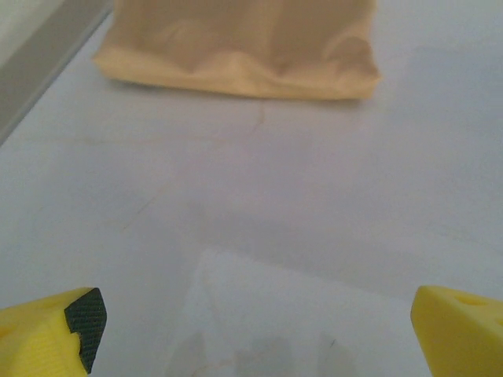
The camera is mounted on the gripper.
Prompt: In gripper-forward terms, how far away is the folded tan-orange t-shirt at 244,47 from the tips (centimetres)?
Response: 17.3 cm ahead.

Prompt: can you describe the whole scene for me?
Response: a pale, smooth surface fills most of the view, with some faint marks and soft reflections on it. a tan-orange piece of what looks like fabric lies at the top, partly cut off by the edge of the photo. two yellow gripper fingers poke in at the bottom corners, and there's a greyish strip in the top left.

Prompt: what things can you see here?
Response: a tan-orange cloth-like item, a pale surface, a greyish strip in the top left corner and two yellow gripper fingers.

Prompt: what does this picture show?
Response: it's a gripper's view of a pale surface with a tan-orange, cloth-like item lying at the far side.

